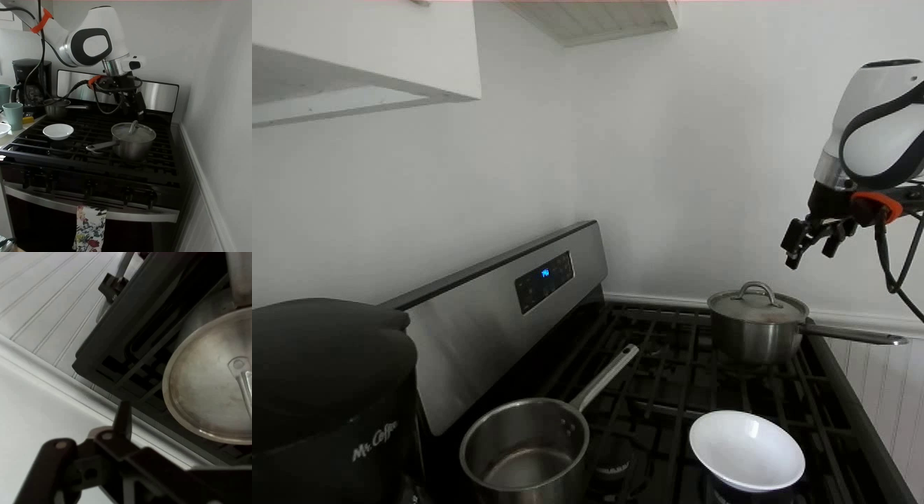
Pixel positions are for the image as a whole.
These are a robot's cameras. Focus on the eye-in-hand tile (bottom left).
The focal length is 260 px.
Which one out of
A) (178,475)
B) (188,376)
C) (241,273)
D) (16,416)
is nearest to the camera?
(178,475)

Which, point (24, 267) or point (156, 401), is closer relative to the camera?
point (156, 401)

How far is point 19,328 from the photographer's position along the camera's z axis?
52.7 centimetres

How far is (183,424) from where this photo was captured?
304 mm

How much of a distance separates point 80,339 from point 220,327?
0.437 metres

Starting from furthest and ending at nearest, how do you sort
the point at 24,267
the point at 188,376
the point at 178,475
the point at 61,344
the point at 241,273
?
1. the point at 24,267
2. the point at 61,344
3. the point at 188,376
4. the point at 241,273
5. the point at 178,475

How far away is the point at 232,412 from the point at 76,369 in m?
0.248

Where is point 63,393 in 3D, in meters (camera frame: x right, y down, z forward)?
(-0.113, 0.028, 0.483)

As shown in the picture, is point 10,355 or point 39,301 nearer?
point 10,355

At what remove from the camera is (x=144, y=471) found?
3.33 inches

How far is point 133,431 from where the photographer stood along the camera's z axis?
527mm

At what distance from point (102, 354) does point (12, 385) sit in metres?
0.169

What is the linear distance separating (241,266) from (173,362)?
10.0 cm

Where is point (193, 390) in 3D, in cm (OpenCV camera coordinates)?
(7.2, 1.3, 26.6)

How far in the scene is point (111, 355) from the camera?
39.7cm

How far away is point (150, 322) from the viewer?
35.0 centimetres

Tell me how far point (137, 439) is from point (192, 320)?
1.082ft

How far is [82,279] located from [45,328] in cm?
27.9

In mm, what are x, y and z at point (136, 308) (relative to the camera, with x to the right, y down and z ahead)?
(13, -88, 324)

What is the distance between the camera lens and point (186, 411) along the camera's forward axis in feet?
0.968

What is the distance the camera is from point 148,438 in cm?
53.8

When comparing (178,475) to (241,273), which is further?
(241,273)

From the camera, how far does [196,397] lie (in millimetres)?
273
